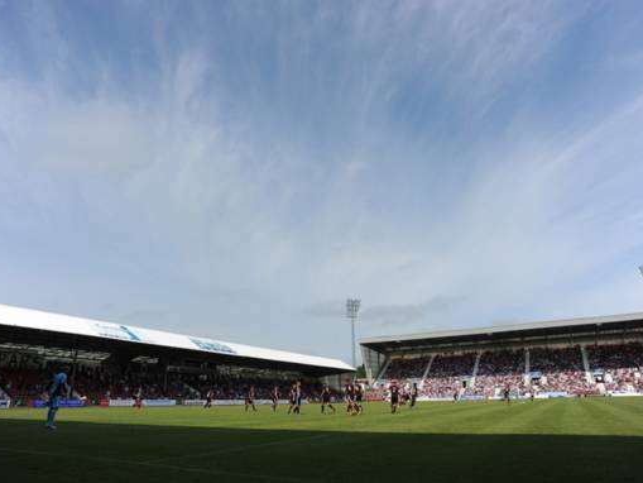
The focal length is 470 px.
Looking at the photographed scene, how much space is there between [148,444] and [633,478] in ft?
34.2

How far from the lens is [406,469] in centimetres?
821

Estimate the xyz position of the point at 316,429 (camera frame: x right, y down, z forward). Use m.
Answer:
(-0.20, 6.92, 17.50)

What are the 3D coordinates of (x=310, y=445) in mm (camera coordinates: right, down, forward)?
(-297, 5144, 11949)

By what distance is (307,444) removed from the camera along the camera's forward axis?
12.3m

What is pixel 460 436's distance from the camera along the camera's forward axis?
14.1m

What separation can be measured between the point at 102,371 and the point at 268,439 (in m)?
51.7

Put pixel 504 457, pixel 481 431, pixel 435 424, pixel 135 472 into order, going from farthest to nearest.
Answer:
pixel 435 424 > pixel 481 431 > pixel 504 457 > pixel 135 472

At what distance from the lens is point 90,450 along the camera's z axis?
10645 mm

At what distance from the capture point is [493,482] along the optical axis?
281 inches

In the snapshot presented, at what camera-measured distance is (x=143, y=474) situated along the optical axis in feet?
24.8

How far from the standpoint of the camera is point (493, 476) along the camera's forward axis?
7624 mm

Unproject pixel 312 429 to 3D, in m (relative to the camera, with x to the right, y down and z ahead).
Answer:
(-0.34, 6.92, 17.50)

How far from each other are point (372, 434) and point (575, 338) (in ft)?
252

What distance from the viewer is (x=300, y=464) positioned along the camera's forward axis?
28.8ft

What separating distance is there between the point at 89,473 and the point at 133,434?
8.12 metres

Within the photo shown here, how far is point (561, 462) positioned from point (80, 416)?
2502cm

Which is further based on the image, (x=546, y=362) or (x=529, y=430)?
(x=546, y=362)

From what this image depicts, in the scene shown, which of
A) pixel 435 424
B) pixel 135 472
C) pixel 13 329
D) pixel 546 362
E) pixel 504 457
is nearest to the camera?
pixel 135 472

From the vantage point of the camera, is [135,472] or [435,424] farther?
[435,424]

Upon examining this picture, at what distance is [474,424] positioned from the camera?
1917 centimetres

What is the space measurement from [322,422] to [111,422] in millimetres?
9389

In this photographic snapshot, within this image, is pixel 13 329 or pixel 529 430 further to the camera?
pixel 13 329
